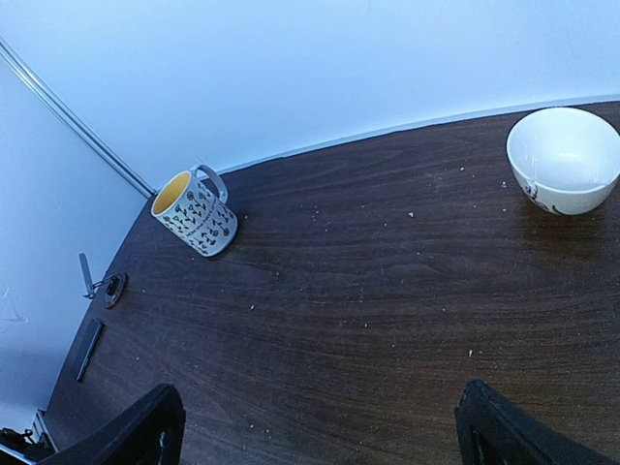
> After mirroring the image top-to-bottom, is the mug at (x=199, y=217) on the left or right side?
left
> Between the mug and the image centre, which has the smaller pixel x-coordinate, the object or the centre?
the object
